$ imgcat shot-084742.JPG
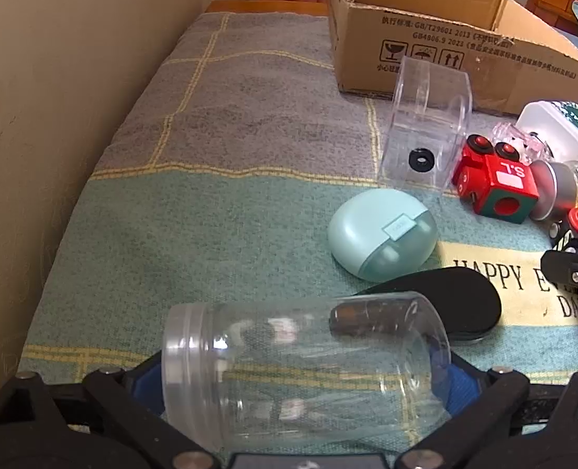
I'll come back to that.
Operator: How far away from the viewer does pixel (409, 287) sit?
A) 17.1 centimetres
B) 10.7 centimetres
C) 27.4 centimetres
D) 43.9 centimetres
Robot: A
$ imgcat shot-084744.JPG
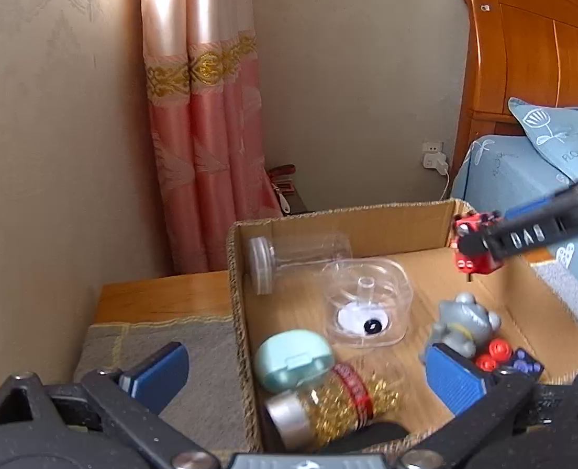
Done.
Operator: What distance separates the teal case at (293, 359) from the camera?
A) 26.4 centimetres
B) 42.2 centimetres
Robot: A
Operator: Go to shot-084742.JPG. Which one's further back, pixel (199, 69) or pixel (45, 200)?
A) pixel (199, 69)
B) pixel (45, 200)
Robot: A
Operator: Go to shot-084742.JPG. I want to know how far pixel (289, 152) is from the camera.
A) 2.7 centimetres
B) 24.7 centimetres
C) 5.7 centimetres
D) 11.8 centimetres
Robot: B
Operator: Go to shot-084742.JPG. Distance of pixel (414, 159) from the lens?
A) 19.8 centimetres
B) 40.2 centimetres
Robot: A
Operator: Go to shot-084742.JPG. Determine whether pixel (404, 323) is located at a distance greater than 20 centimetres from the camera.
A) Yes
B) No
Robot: B
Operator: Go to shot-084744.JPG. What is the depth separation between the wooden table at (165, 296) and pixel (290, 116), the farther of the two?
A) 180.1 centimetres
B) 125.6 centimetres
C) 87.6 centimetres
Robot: C
